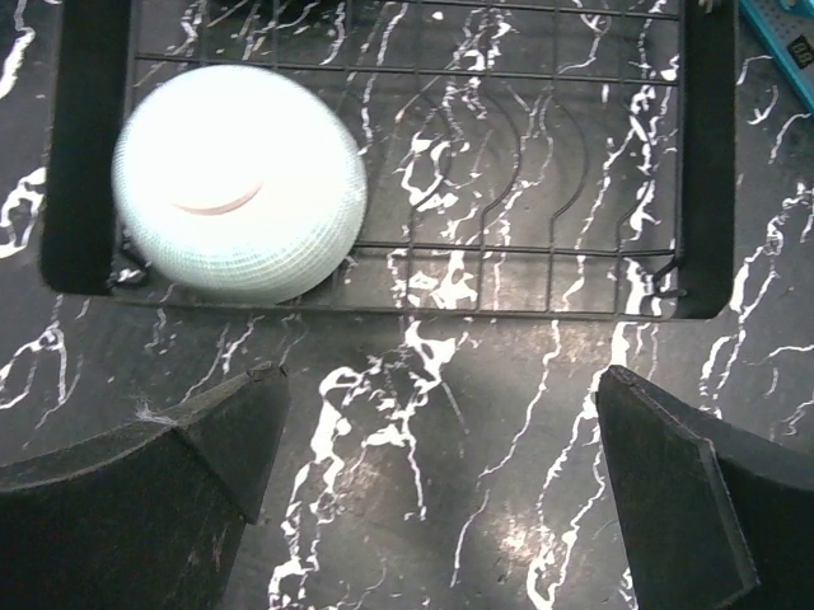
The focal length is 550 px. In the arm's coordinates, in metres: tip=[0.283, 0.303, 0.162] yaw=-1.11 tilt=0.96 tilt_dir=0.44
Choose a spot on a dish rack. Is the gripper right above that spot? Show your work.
Dish rack: at (536, 113)
Where the gripper would land: (438, 366)
Gap right in the image ≈ 0.054 m
Gap up in the image ≈ 0.140 m
Image right, in the arm's axes = (cos(yaw), sin(yaw)) = (cos(-1.11), sin(-1.11)) = (0.445, -0.896)
Image up, in the arm's axes = (-sin(yaw), cos(yaw)) = (0.896, 0.445)
Move = gap right * image right + gap up * image up = 0.054 * (0.445, -0.896) + 0.140 * (0.896, 0.445) = (0.149, 0.014) m
New position = tip + move = (0.283, 0.303) + (0.149, 0.014) = (0.432, 0.317) m
Length of the move = sqrt(0.149^2 + 0.014^2) = 0.150 m
Lined up (within 0.02 m)? 0.150 >= 0.02, so no
